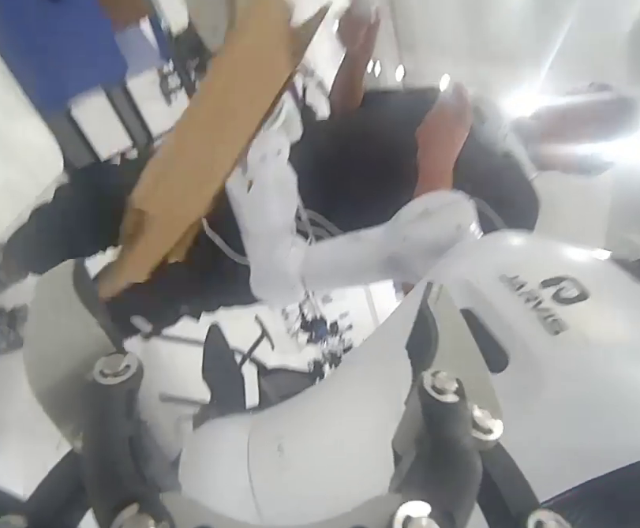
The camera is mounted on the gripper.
- Tell me by how much the spot at pixel (41, 40) is farther from the camera than the spot at pixel (72, 424). I need it in inches. Number only.
= 18.8
- Tell me by how much the spot at pixel (253, 481) is farther from the camera than the spot at pixel (102, 425). I need it in inches. Number only.
= 12.0
- Tell me by how much the spot at pixel (529, 305) is farther from the camera than the spot at pixel (76, 408). I need it in inches. Number only.
= 9.7
- Estimate the distance between the camera and the spot at pixel (127, 433). I need it in inches. Number only.
= 2.7
- Between the spot at pixel (72, 424) and the spot at pixel (529, 305), how far is it (inches)? Number only.
= 13.1
